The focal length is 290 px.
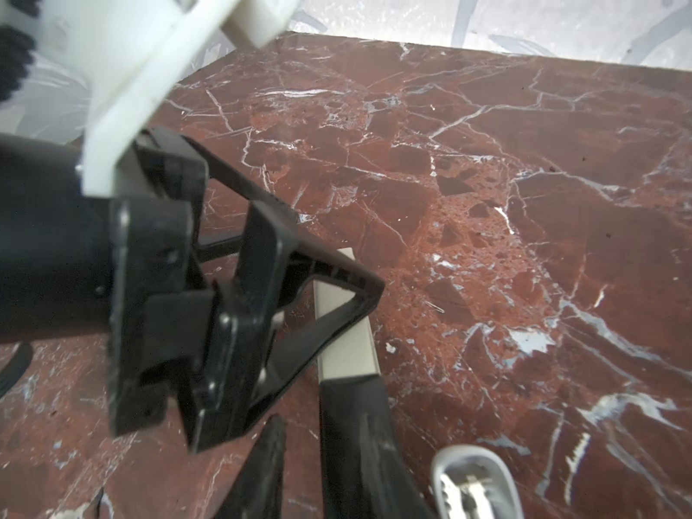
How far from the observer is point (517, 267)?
206 millimetres

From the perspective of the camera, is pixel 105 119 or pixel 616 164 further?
pixel 616 164

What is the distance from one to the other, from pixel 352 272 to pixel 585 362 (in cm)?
14.7

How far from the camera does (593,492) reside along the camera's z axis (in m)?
0.136

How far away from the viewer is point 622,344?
6.82 inches

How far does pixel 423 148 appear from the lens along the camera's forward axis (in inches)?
11.54

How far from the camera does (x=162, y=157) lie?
90 mm

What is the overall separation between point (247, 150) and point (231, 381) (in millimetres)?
292

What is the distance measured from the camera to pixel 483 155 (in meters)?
0.279

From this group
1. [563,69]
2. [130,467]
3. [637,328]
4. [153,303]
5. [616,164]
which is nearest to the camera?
[153,303]

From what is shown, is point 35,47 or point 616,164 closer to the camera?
point 35,47

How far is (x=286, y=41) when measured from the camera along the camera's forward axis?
0.521 meters

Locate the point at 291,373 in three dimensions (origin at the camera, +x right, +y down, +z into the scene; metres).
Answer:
(-0.019, 0.037, 0.100)

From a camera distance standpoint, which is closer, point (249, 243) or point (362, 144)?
point (249, 243)

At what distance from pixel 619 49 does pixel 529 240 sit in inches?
13.34

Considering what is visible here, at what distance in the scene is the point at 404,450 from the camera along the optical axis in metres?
0.146

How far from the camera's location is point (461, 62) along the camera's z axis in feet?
1.314

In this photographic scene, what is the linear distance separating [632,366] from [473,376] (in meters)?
0.080

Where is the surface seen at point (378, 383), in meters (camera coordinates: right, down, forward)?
(0.012, 0.045, 0.114)

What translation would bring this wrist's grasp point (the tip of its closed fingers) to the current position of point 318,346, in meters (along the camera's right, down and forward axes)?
(-0.001, -0.020, 0.016)

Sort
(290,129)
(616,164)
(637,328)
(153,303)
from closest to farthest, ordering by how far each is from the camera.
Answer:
(153,303) < (637,328) < (616,164) < (290,129)

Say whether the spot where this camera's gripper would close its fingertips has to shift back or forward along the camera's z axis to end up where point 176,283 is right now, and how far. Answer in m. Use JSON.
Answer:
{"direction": "back", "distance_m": 0.028}

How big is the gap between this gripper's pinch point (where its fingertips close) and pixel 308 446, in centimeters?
6.7

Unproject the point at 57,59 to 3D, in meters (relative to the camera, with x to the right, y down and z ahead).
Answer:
(-0.072, -0.047, 0.066)

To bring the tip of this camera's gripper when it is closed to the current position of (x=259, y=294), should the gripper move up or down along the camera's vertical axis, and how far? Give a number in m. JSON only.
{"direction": "up", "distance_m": 0.043}

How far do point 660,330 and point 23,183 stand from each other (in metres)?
0.279

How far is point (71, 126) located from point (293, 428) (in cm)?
53.9
